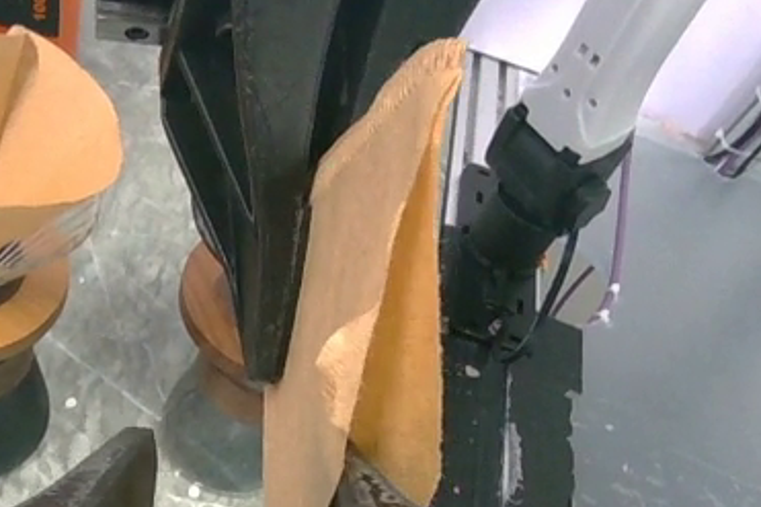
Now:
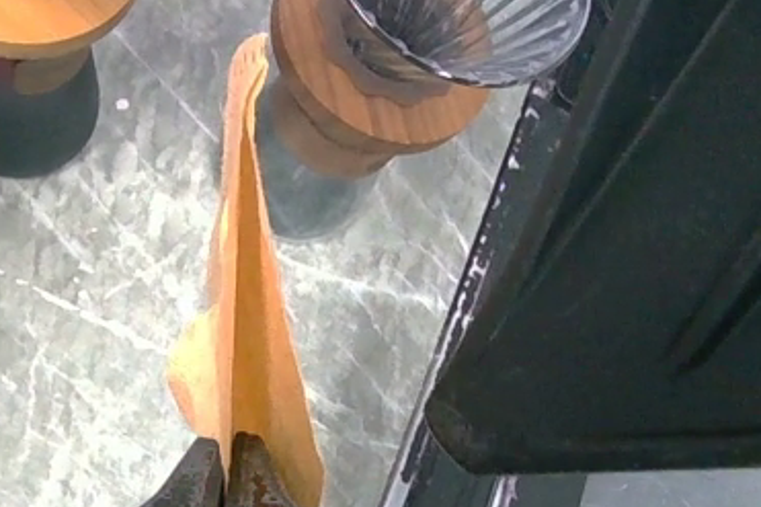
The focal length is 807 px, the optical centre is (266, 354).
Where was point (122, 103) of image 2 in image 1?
[70, 402]
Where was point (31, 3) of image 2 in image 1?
out of view
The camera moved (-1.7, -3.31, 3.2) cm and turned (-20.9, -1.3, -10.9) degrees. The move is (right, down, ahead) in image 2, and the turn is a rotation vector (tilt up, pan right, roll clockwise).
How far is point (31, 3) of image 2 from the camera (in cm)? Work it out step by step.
In image 1: out of view, so can't triangulate
Depth by eye: about 28.8 cm
